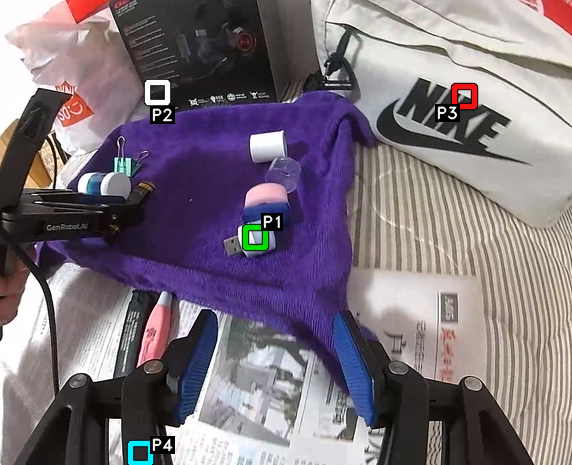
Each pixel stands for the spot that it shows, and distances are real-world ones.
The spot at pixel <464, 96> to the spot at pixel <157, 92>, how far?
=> Roughly 40.0cm
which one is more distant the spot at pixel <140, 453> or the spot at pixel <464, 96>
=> The spot at pixel <464, 96>
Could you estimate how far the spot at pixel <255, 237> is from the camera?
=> Roughly 17.8cm
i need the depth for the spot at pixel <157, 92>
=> Roughly 33.9cm
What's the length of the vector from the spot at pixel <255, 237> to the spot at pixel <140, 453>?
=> Roughly 14.8cm
